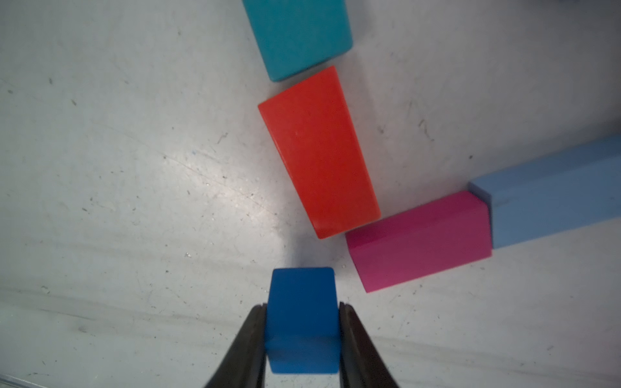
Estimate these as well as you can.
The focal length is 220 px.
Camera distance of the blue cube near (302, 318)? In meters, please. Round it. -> Estimated at 0.08 m.
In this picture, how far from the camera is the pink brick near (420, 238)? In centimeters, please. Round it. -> I'd estimate 9 cm.
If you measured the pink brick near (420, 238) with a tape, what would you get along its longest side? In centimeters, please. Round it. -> 6 cm end to end.
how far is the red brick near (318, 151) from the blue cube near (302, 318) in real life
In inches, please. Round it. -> The distance is about 2 in.
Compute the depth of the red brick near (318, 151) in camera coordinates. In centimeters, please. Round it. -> Maybe 8 cm.
